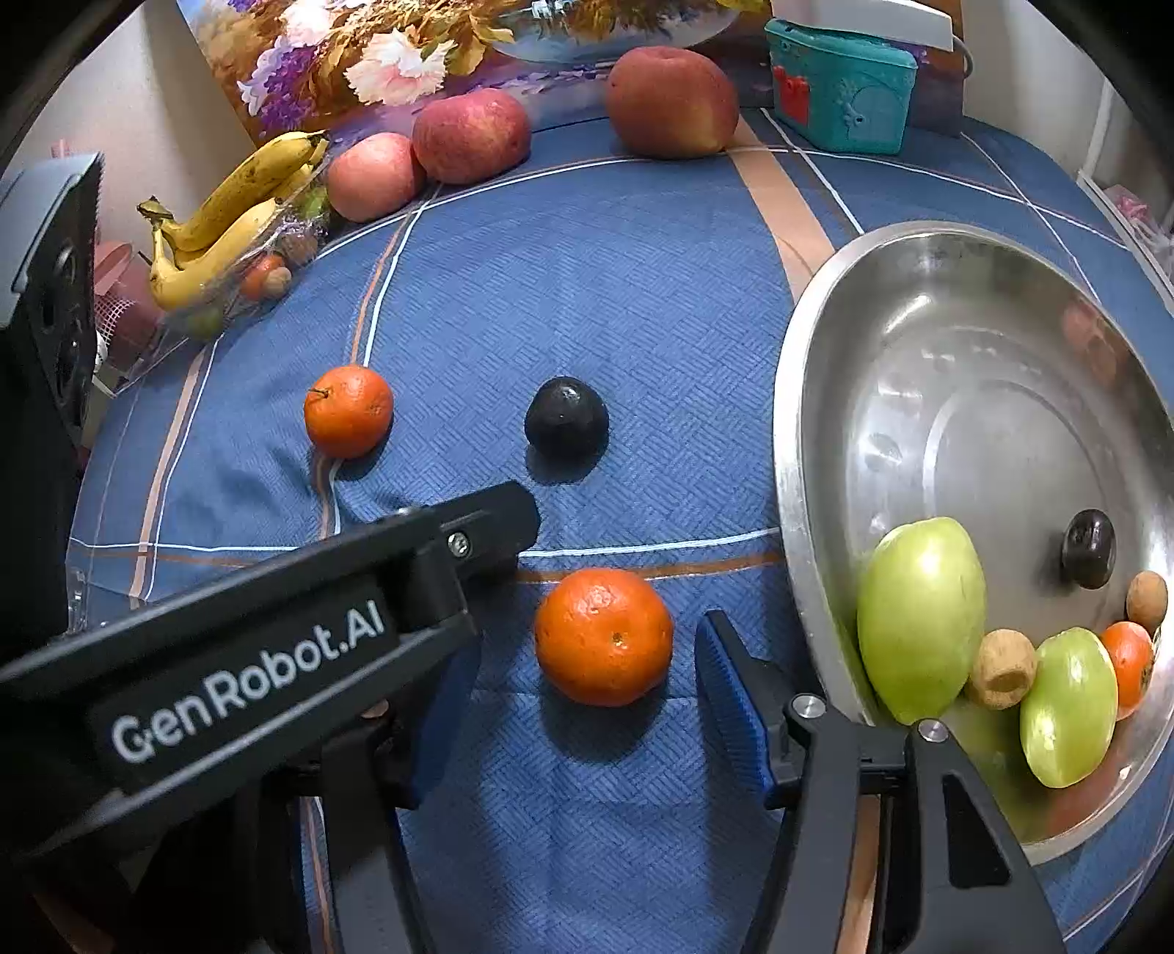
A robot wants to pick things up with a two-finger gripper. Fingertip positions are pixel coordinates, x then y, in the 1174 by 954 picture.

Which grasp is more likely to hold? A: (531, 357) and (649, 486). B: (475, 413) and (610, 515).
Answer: A

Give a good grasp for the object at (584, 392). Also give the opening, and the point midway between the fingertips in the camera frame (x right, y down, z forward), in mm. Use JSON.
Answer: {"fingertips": [[505, 463], [633, 391]], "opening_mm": 50, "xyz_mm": [-6, -26, 150]}

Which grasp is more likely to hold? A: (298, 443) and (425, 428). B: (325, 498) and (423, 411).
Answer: A

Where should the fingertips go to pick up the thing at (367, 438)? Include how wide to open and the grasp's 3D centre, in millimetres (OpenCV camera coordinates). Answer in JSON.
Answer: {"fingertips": [[318, 479], [401, 361]], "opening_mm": 62, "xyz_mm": [-97, -36, 172]}

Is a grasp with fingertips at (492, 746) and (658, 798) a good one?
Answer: No

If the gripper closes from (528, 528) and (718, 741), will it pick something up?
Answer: Yes

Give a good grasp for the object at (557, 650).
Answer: [[601, 740], [619, 539]]

